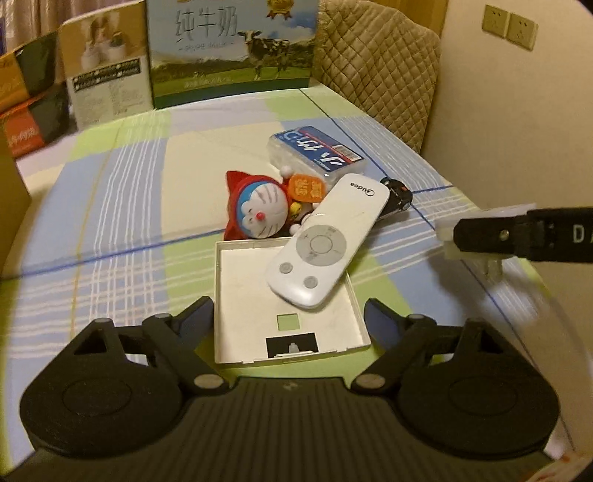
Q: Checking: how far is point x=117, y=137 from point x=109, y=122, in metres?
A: 0.075 m
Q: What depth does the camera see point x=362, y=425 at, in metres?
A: 0.046 m
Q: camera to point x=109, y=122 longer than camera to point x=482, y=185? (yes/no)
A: no
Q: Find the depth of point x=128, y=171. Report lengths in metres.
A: 0.247 m
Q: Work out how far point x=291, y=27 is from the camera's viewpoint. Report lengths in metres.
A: 0.355 m
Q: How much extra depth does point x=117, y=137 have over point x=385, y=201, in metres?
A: 0.102 m
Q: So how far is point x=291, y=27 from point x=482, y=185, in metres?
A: 0.661 m
